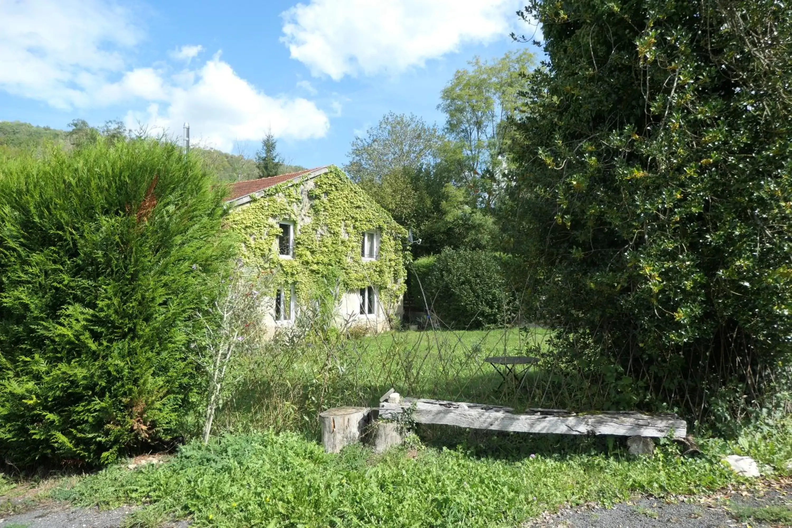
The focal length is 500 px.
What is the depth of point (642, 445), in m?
5.000
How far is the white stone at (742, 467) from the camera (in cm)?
464.1
